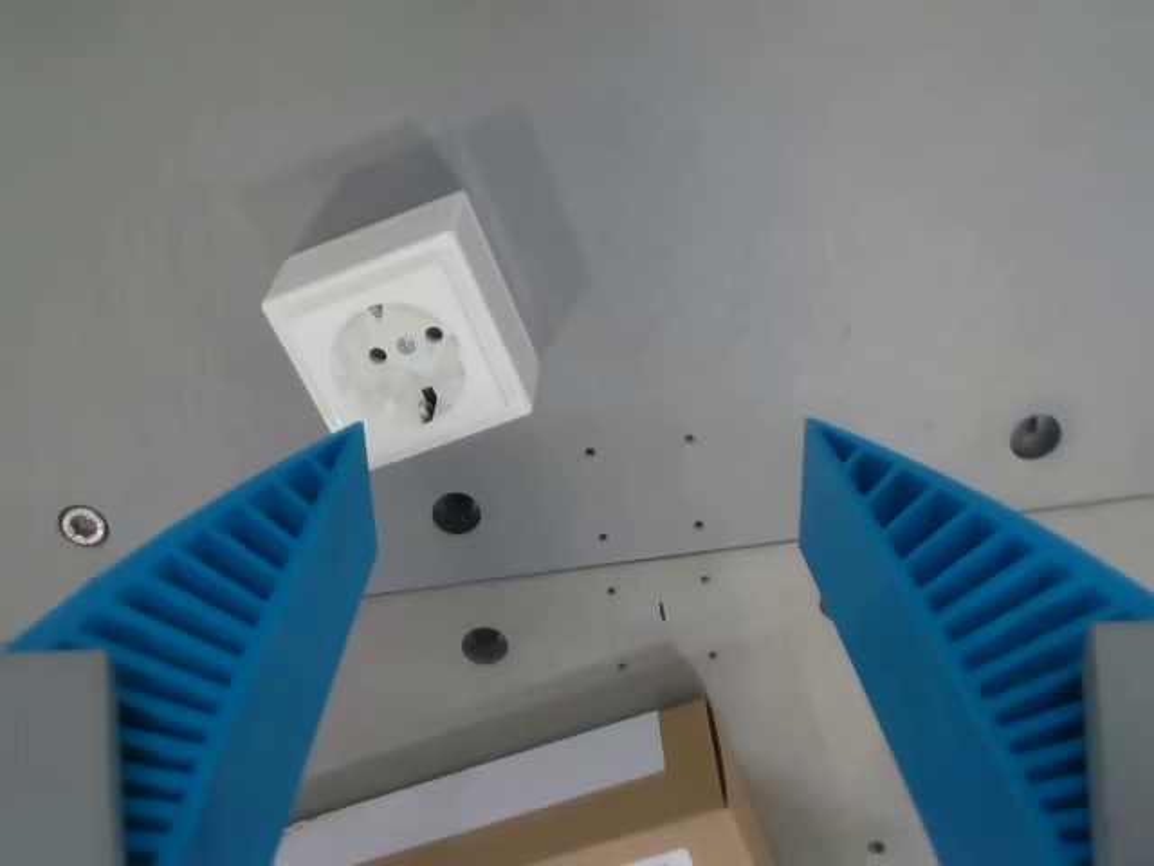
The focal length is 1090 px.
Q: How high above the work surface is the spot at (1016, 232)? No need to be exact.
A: It's 0 mm up.
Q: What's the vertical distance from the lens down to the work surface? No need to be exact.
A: It's 350 mm up.
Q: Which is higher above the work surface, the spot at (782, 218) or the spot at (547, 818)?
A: The spot at (547, 818) is higher.
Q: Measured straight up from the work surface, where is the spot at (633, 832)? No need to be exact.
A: It's 63 mm up.
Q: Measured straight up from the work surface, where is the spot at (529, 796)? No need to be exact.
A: It's 30 mm up.
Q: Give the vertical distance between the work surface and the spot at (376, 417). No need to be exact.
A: It's 47 mm up.
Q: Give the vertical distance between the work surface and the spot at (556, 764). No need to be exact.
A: It's 17 mm up.
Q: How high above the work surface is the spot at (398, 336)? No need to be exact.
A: It's 34 mm up.
